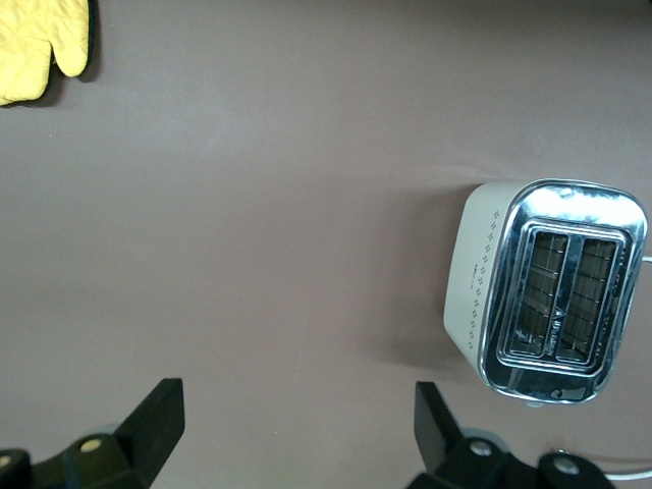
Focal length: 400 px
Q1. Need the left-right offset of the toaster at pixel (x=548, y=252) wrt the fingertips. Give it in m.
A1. 0.262 meters to the right.

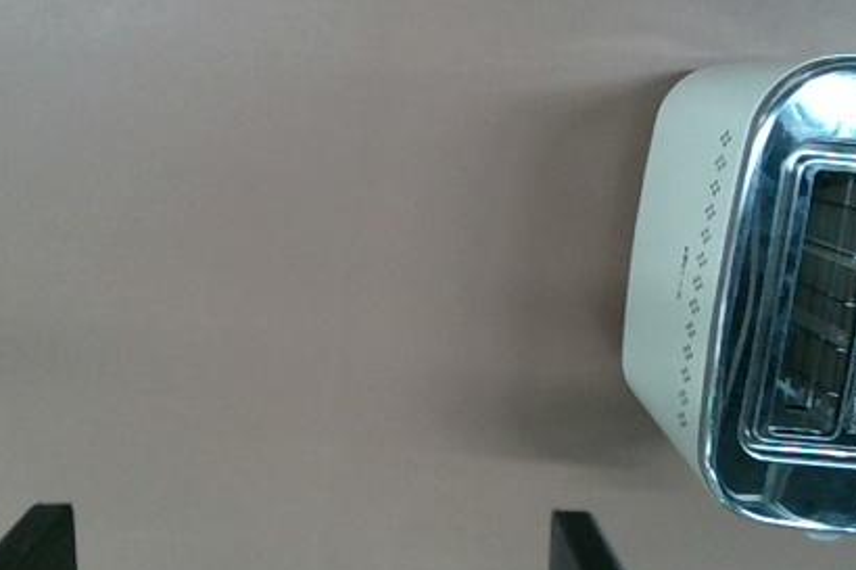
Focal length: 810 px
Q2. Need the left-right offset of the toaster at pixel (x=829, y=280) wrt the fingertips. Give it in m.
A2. 0.262 meters to the right.

